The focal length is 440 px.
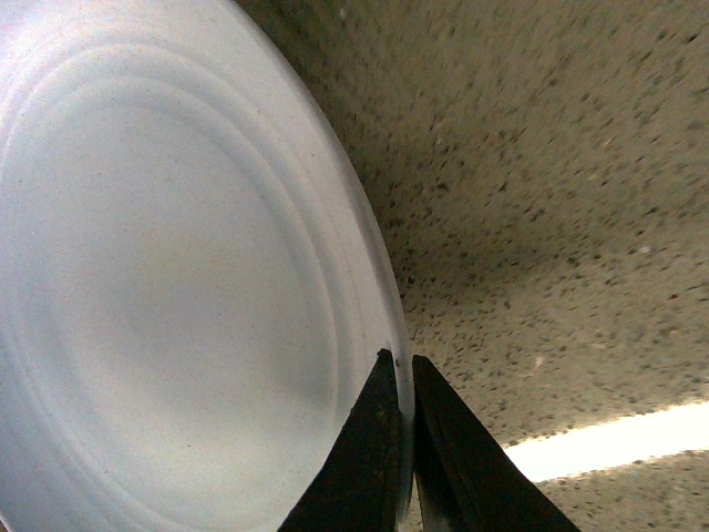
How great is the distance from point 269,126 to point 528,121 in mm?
85

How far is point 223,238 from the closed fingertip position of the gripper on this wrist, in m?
0.06

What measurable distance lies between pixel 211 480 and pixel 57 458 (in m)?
0.09

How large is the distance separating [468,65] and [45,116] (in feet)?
0.48

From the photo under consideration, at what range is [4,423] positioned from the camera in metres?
0.19

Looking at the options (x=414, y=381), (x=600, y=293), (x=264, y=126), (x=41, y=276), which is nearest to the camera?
(x=414, y=381)

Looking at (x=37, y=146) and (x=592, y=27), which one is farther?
(x=37, y=146)

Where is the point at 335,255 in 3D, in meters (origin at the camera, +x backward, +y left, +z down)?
(-0.117, 0.005, -0.004)

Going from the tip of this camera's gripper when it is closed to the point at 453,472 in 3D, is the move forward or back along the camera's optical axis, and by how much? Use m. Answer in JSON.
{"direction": "back", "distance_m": 0.034}

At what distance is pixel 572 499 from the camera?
15.3 centimetres

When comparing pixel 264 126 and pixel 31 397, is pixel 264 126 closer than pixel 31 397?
Yes

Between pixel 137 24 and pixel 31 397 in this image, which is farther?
pixel 31 397

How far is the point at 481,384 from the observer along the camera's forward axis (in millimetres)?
157

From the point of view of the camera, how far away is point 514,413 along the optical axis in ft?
0.51

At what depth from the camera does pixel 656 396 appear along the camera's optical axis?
0.462 ft

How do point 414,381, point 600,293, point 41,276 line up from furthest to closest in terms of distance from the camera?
1. point 41,276
2. point 600,293
3. point 414,381

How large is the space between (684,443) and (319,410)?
0.12m

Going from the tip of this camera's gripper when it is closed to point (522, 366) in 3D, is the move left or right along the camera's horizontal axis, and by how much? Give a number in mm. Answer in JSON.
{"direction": "right", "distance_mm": 50}

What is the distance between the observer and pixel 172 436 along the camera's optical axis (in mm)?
156

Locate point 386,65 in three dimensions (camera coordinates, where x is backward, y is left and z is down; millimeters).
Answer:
(-153, -11, -72)

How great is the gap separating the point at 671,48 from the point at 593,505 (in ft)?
0.49

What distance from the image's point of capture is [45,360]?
0.18m

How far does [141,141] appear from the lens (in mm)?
138

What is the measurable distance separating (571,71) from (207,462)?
174 mm

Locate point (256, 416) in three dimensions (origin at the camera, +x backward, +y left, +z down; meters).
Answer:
(-0.136, 0.030, 0.045)

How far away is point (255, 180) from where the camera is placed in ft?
0.40

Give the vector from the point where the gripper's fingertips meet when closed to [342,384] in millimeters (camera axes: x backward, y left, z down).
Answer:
(-21, 11, 9)
